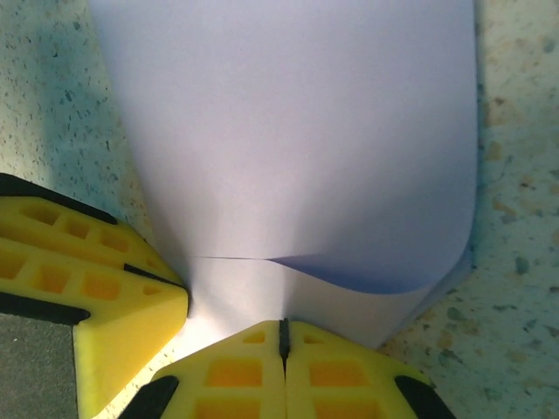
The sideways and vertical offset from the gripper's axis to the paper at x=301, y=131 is 0.3 centimetres right and 5.4 centimetres up.
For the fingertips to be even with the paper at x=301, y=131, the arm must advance 1.1 centimetres.
